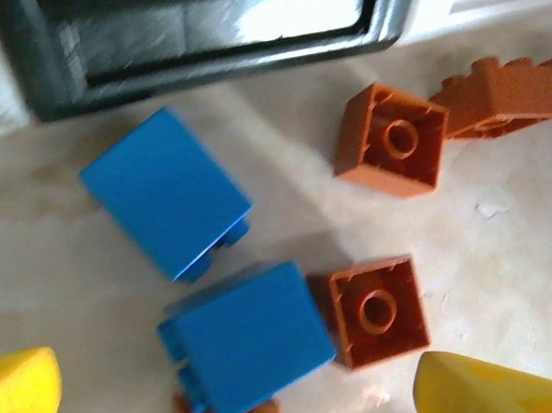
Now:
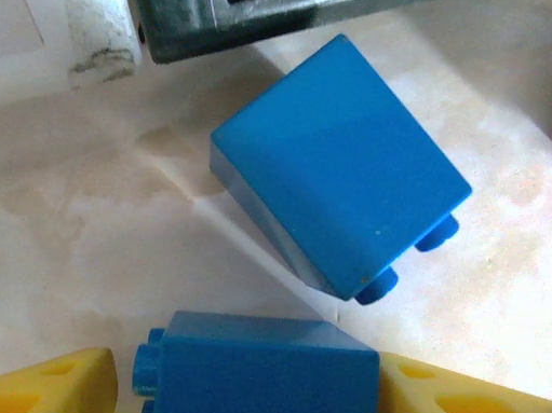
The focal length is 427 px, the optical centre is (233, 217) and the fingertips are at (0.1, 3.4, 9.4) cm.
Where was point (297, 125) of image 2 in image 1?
[136, 167]
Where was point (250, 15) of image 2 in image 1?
[102, 95]
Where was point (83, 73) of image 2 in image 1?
out of view
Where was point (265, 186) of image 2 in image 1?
[118, 207]
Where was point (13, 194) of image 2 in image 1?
out of view
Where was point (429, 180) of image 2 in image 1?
[224, 200]
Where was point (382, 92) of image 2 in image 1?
[192, 144]
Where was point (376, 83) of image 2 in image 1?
[188, 139]
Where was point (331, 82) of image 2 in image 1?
[157, 139]
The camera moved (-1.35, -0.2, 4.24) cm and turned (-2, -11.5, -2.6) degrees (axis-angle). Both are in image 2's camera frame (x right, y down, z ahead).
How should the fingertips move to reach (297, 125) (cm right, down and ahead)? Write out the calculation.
Same point in image 1: (136, 167)
Lens distortion: small
With the camera's turn undone = (136, 167) rotated by (2, 11.5, 2.6) degrees = (226, 151)
Shift in x = 226 - 297 = -71 px
Pixels from centre = 226 - 233 = -7 px
Depth = (focal length × move right - pixels from centre × move ahead) / shift = (427 × (-1.35) - (-7) × 4.24) / (-71) = (-576.45 - (-29.68)) / (-71) = -546.77 / (-71) = 7.7 cm
Right of the camera = (x - centre x) × depth / focal length = (297 - 233) × 7.7 / 427 = 1.2 cm
Down from the camera = (y - centre y) × depth / focal length = (125 - 217) × 7.7 / 427 = -1.7 cm
Offset = (right, down, depth) - fingertips = (1.2, -1.7, 7.7) - (0.1, 3.4, 9.4) = (1.1, -5.1, -1.7) cm
Is that point where the fingertips would close? no
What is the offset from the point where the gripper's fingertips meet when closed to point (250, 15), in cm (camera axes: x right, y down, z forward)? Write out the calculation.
Same point in image 1: (102, 95)
Lens distortion: small
With the camera's turn undone = (102, 95) rotated by (2, 11.5, 2.6) degrees = (196, 80)
Shift in y = 80 - 15 = 65 px
Pixels from centre = 80 - 217 = -137 px
Depth = (focal length × move down - pixels from centre × move ahead) / shift = (427 × (-0.2) - (-137) × 4.24) / 65 = (-85.4 - (-580.88)) / 65 = 495.48 / 65 = 7.6 cm
Right of the camera = (x - centre x) × depth / focal length = (250 - 233) × 7.6 / 427 = 0.3 cm
Down from the camera = (y - centre y) × depth / focal length = (15 - 217) × 7.6 / 427 = -3.6 cm
Offset = (right, down, depth) - fingertips = (0.3, -3.6, 7.6) - (0.1, 3.4, 9.4) = (0.2, -7.0, -1.8) cm
Is that point where the fingertips would close? no
